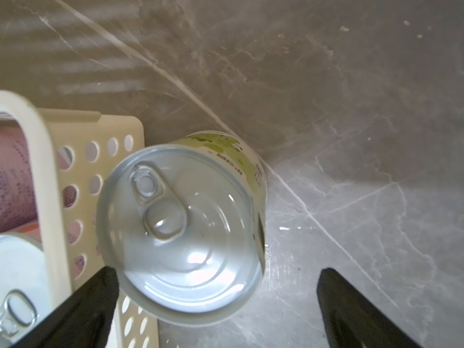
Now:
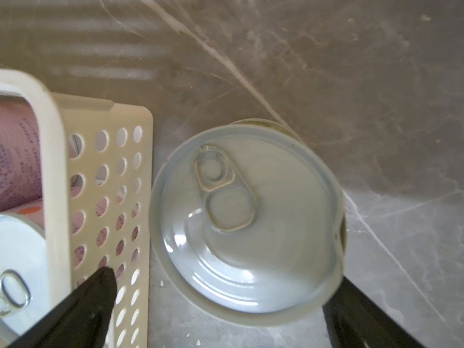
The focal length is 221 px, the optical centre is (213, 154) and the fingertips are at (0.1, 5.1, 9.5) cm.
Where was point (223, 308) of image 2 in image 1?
[175, 311]
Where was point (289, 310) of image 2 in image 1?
[228, 308]
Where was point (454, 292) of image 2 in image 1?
[401, 277]
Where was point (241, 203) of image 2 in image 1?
[173, 214]
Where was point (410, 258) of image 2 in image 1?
[358, 249]
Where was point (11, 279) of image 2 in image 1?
[17, 299]
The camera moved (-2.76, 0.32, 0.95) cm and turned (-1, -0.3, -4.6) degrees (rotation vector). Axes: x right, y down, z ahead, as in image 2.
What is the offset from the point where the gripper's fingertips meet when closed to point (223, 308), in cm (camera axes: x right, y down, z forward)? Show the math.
Match in image 1: (175, 311)
Lens distortion: small
With the camera's turn undone = (175, 311) rotated by (1, 0.3, 4.6) degrees = (164, 302)
Parallax in x = 164 - 223 = -59 px
Pixels from centre = 164 - 213 = -49 px
Depth = (focal length · move right - pixels from centre · move ahead) / parallax = (221 · (-2.76) - (-49) · 0.95) / (-59) = (-609.96 - (-46.55)) / (-59) = -563.41 / (-59) = 9.5 cm
Right of the camera ≈ 0.5 cm
Down from the camera ≈ 6.2 cm
From the fingertips = (right, down, depth) - fingertips = (0.5, 6.2, 9.5) - (0.1, 5.1, 9.5) = (0.4, 1.1, 0.0) cm
Between the fingers? maybe
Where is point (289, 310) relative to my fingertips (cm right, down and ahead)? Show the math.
Match in image 1: (228, 308)
Lens distortion: small
With the camera's turn undone = (228, 308) rotated by (1, 0.3, 4.6) degrees = (217, 303)
Parallax in x = 217 - 289 = -72 px
Pixels from centre = 217 - 213 = 4 px
Depth = (focal length · move right - pixels from centre · move ahead) / parallax = (221 · (-2.76) - 4 · 0.95) / (-72) = (-609.96 - 3.8) / (-72) = -613.76 / (-72) = 8.5 cm
Right of the camera ≈ 2.9 cm
Down from the camera ≈ 5.7 cm
From the fingertips = (right, down, depth) - fingertips = (2.9, 5.7, 8.5) - (0.1, 5.1, 9.5) = (2.8, 0.6, -1.0) cm
Between the fingers? maybe
